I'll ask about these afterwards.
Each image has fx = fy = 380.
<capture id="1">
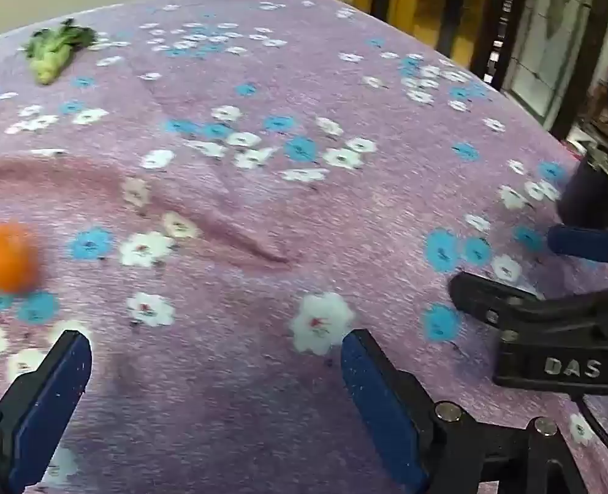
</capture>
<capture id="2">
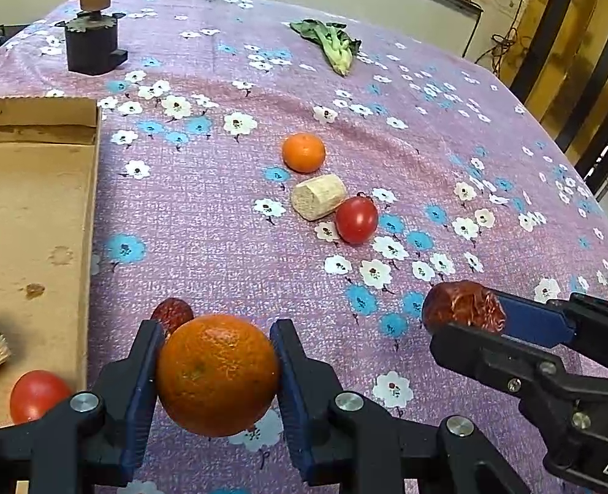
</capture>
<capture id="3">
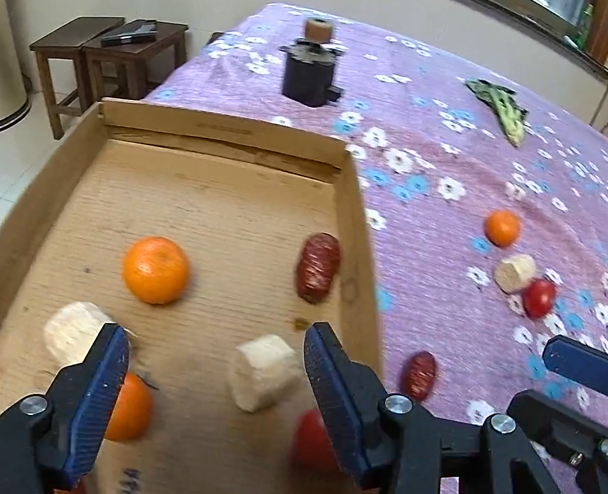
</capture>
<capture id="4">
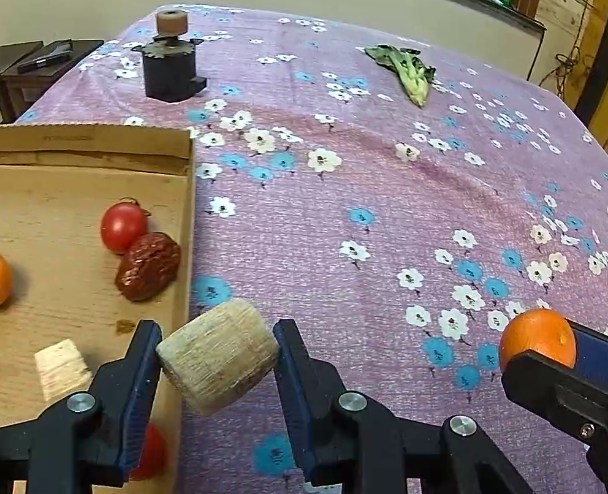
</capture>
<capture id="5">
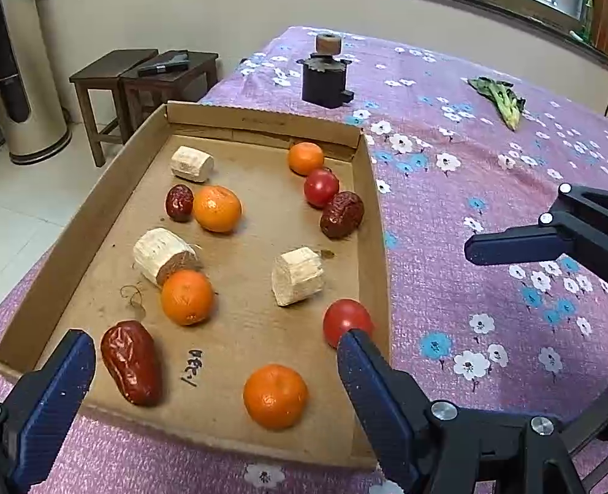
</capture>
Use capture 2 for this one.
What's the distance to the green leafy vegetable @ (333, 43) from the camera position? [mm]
474 millimeters.
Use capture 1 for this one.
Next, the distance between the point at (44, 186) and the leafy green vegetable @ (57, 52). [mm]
193 millimeters.
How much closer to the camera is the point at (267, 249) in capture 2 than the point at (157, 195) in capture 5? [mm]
62 millimeters.
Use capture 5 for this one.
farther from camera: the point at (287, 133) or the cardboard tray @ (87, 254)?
The point at (287, 133).
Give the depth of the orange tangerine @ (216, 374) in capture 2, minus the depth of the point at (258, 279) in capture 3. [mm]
-135 millimeters.
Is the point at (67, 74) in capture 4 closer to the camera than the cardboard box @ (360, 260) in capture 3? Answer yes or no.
No.
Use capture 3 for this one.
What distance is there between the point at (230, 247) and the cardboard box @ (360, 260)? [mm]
82 millimeters.
